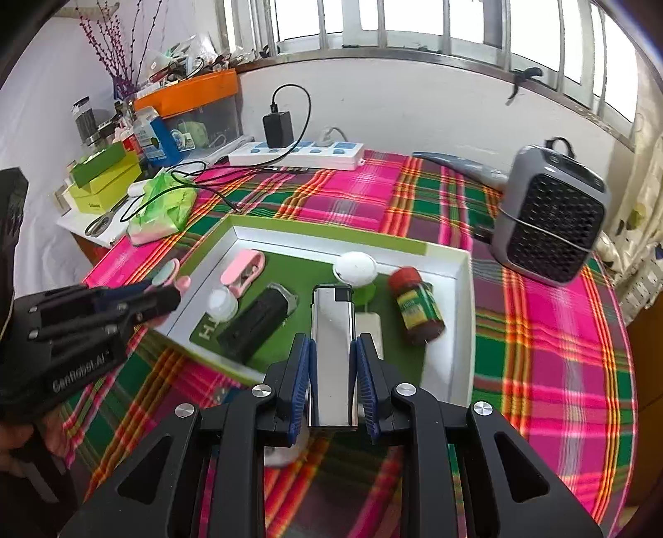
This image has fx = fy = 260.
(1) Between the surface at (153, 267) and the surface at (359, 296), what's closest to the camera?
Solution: surface at (359, 296)
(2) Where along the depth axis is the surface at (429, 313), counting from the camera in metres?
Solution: 0.162
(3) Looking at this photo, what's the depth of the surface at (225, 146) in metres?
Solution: 0.580
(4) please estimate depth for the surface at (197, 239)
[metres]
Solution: 0.291
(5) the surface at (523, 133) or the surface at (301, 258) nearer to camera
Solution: surface at (301, 258)
